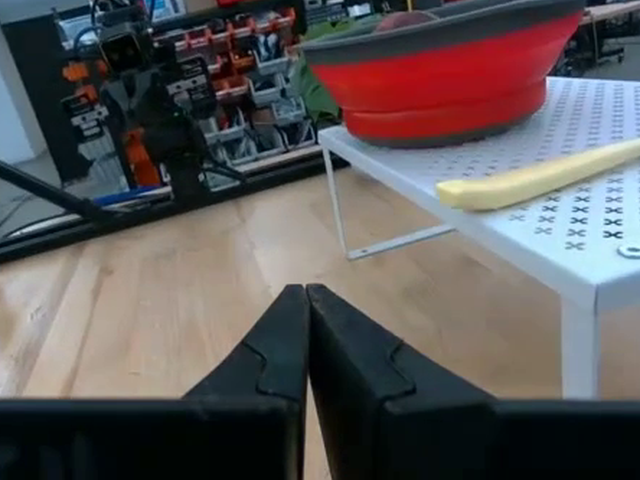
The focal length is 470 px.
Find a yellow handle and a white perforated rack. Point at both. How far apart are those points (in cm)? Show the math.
Yellow handle: pixel (493, 192), depth ≈ 20.9 cm
White perforated rack: pixel (611, 240), depth ≈ 16.9 cm
Difference in the image plane ≈ 3.1 cm
Depth difference = 20.9 - 16.9 = 4.0 cm
Distance = √(difference in the image plane² + depth difference²) = √(3.1² + 4.0²) = 5.1 cm
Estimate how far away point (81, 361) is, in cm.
42.8
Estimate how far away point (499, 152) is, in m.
0.283
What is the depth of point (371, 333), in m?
0.078
